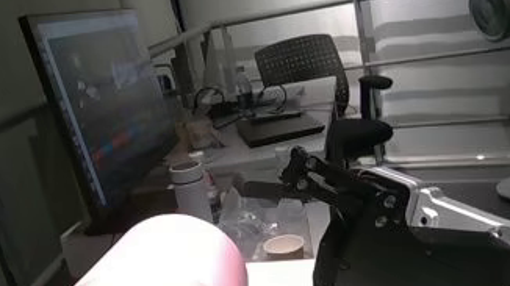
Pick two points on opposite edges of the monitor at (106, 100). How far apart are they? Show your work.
Physical size ~ 36.2 cm
Edge pixels: (75, 14), (137, 183)
Size in the image = sqrt((137 - 75)**2 + (183 - 14)**2) = 180 px
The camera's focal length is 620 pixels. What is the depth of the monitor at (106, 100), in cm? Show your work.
Depth = focal length * physical size / size in the image = 620 * 36.2 / 180 = 124.7 cm
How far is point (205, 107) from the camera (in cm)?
230.1
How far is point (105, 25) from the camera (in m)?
1.337
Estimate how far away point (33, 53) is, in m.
0.998
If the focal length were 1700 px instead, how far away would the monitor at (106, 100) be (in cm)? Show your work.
Depth = focal length * physical size / size in the image = 1700 * 36.2 / 180 = 341.9 cm
